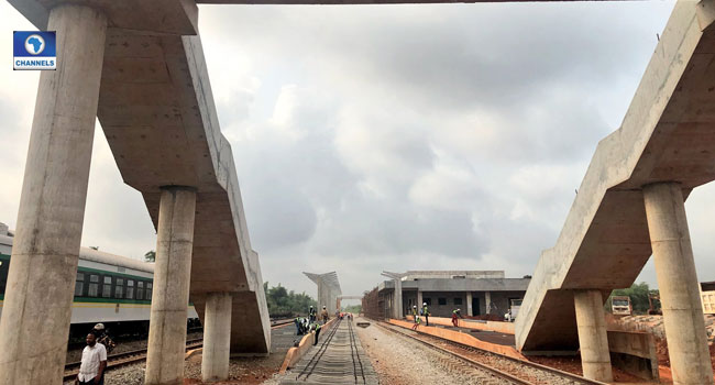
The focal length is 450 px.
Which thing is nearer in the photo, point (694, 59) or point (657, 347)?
point (694, 59)

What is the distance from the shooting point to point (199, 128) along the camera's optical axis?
970 centimetres

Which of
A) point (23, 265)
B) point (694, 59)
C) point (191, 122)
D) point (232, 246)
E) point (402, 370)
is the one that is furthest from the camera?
point (402, 370)

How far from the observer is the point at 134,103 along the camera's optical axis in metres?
8.93

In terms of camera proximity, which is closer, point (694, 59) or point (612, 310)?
point (694, 59)

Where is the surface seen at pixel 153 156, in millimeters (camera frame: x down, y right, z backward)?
(-835, -4765, -10508)

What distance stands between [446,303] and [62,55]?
190 ft

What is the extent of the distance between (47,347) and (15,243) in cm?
132

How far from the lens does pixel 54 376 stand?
5.55 m

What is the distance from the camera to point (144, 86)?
8.56 meters

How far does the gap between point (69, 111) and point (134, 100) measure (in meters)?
2.99

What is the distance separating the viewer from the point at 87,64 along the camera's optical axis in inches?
247

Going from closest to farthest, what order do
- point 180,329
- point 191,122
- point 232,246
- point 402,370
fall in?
1. point 191,122
2. point 180,329
3. point 232,246
4. point 402,370

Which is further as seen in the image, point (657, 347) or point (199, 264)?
point (657, 347)

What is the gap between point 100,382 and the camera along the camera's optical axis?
724 cm

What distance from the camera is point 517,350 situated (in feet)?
60.4

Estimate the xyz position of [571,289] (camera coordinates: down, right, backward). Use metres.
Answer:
(3.26, 7.15, -15.05)

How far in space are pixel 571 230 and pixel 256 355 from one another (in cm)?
1362

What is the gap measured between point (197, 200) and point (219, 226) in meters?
1.18

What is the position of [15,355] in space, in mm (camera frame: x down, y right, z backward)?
(1912, -3997, -5266)

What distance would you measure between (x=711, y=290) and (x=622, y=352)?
16947 millimetres

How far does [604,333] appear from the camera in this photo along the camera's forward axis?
565 inches

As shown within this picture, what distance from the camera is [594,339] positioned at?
14219 millimetres
